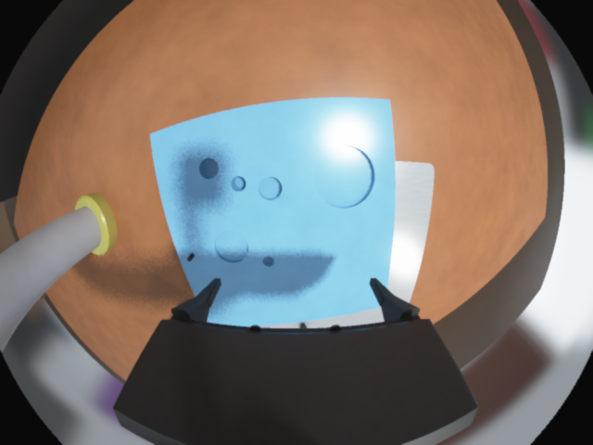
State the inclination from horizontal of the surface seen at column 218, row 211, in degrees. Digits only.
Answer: 0
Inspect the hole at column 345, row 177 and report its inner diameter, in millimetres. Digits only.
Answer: 52
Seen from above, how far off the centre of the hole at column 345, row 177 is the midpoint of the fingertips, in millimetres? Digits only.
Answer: 77
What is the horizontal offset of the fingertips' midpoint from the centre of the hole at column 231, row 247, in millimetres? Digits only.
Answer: 54
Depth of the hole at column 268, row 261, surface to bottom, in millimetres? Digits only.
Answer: 5
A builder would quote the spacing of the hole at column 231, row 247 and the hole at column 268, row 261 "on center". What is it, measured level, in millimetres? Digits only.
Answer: 36
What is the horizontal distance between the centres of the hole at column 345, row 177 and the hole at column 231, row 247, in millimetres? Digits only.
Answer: 114
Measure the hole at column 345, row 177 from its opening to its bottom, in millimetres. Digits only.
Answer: 4
